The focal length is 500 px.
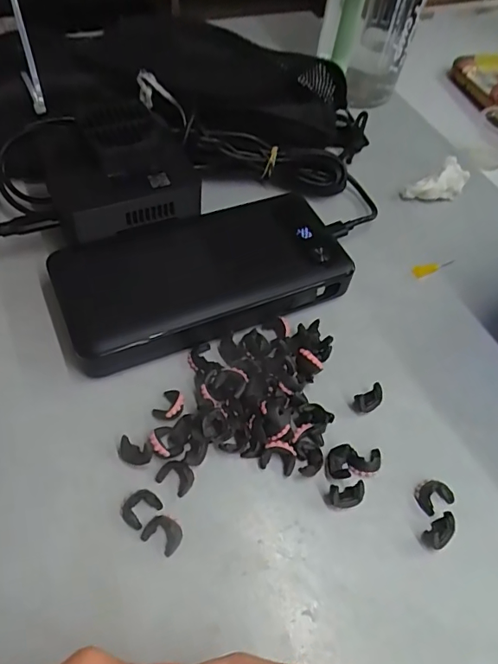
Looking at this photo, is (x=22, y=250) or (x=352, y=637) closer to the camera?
(x=352, y=637)

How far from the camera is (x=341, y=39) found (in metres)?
0.417

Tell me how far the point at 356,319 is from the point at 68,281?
162 millimetres

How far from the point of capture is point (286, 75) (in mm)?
383

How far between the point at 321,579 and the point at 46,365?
0.163 metres

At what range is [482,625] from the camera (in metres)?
0.200

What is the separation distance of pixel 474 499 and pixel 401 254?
0.157 meters

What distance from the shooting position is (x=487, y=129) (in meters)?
0.398

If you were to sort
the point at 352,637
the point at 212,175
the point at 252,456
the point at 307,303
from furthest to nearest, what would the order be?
the point at 212,175 → the point at 307,303 → the point at 252,456 → the point at 352,637

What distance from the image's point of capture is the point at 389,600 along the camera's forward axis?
0.204 m

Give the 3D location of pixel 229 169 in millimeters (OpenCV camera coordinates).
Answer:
(-13, -109, 333)

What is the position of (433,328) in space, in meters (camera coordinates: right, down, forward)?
(0.107, -0.002, 0.288)

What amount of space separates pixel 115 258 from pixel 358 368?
0.487 feet

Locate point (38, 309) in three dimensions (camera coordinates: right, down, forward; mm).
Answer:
(-112, -12, 264)

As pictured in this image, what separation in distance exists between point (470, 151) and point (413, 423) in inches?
10.61

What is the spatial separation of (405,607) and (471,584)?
31mm

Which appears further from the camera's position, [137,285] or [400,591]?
[137,285]

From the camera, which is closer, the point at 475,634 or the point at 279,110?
the point at 475,634

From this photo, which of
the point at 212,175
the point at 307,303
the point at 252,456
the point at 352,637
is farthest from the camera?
the point at 212,175

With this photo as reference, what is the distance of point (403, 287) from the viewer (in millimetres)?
304

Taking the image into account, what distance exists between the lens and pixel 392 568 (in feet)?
0.693

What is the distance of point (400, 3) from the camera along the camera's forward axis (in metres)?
0.353

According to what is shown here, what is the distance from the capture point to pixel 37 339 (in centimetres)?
25.4
